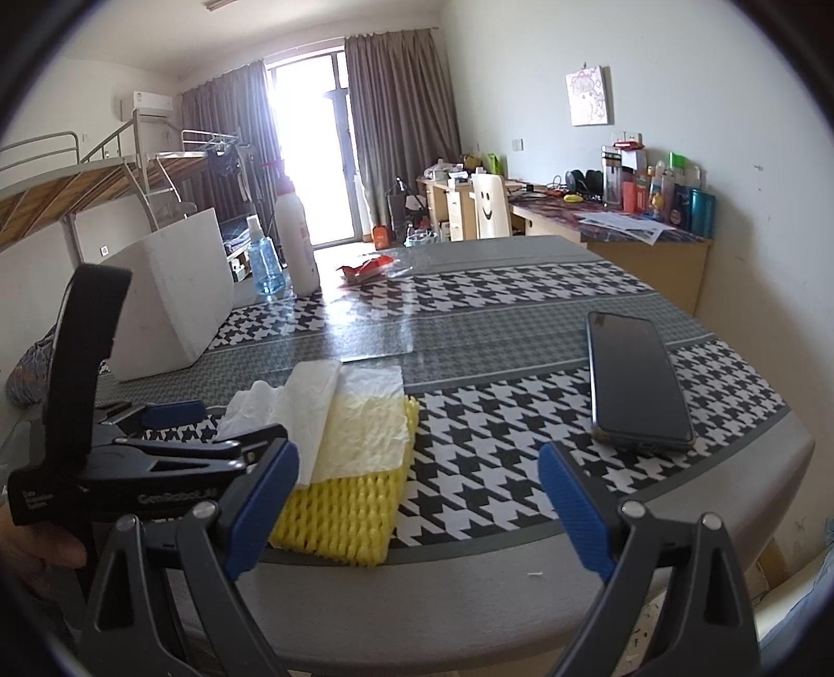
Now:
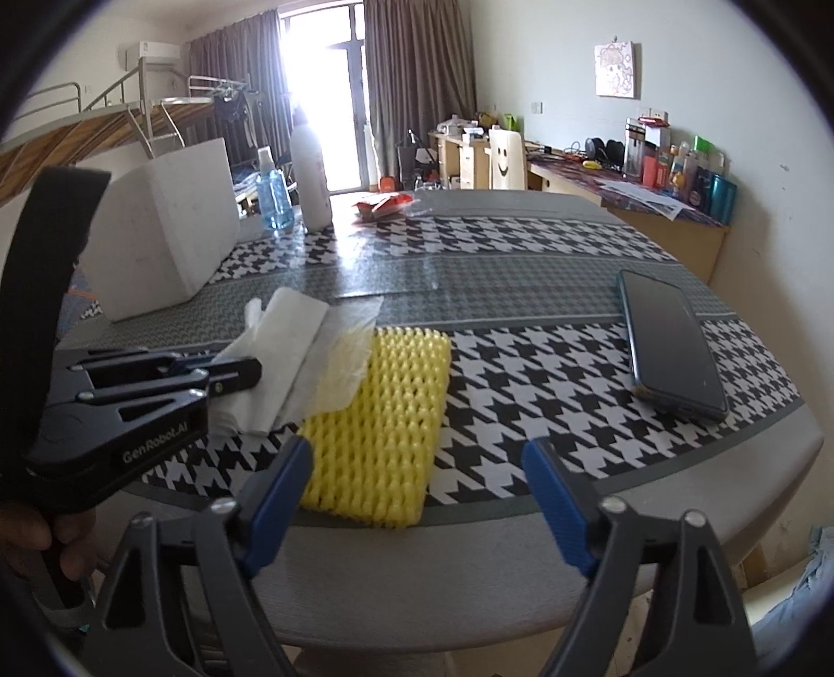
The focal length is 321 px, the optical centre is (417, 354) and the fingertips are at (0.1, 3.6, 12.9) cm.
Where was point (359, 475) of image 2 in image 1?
[336, 523]
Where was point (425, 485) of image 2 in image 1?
[390, 530]
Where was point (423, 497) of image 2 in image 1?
[388, 540]
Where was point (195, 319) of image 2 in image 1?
[197, 384]
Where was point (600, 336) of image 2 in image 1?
[564, 383]
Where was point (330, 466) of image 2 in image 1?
[313, 516]
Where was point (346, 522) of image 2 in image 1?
[327, 561]
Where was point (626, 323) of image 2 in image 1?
[589, 367]
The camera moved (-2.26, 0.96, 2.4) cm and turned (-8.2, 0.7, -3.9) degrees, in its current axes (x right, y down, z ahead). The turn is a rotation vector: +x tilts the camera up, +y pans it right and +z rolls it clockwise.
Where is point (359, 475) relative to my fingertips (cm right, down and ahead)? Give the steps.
Match in image 1: (336, 523)
Lens distortion: too large to triangulate
Depth ~ 12.1 cm
Right of the camera ~ -2.3 cm
Down from the camera ~ 4.9 cm
Offset = (right, down, depth) - fingertips = (-2.3, 4.9, 12.1) - (0.1, 3.6, 12.9) = (-2.4, 1.3, -0.8) cm
Would the fingertips close on that exact spot? maybe
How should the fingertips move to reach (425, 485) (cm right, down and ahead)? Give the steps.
Match in image 1: (390, 530)
Lens distortion: too large to triangulate
Depth ~ 11.8 cm
Right of the camera ~ 0.3 cm
Down from the camera ~ 5.1 cm
Offset = (right, down, depth) - fingertips = (0.3, 5.1, 11.8) - (0.1, 3.6, 12.9) = (0.2, 1.5, -1.1) cm
Would the fingertips close on that exact spot? maybe
